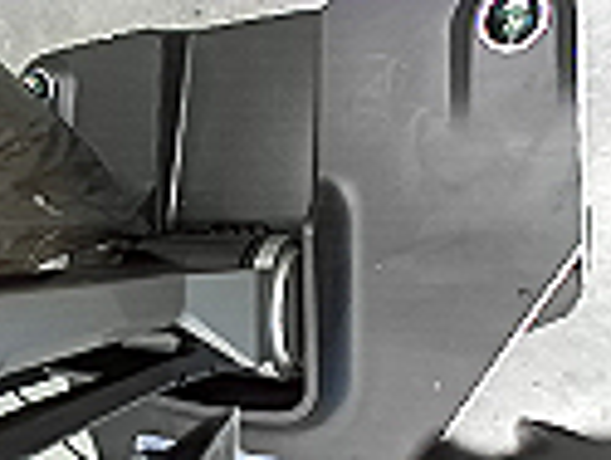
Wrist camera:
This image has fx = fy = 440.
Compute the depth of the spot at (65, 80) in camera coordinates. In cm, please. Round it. 54 cm.
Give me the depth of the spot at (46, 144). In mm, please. 284 mm.
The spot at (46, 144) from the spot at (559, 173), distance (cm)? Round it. 38 cm.
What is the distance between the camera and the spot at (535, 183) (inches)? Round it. 14 in.
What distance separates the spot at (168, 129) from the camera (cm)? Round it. 51 cm.
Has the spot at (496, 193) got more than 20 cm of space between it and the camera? Yep.
